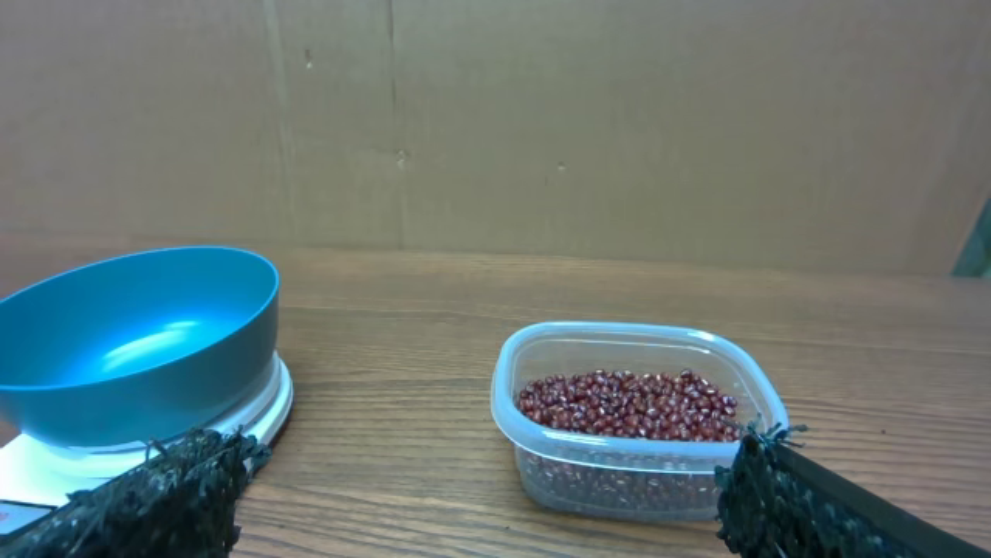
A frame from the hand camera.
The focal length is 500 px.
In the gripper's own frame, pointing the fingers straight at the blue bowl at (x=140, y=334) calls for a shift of 26.5 centimeters left and 12.3 centimeters down.
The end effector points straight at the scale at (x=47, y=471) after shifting 26.2 centimeters left and 15.5 centimeters down.
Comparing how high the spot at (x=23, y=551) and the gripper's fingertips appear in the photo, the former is lower.
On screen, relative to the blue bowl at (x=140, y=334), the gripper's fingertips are lower.
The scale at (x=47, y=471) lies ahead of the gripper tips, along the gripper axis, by 14.5 centimeters.
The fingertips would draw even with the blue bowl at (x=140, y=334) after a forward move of 24.8 centimeters.
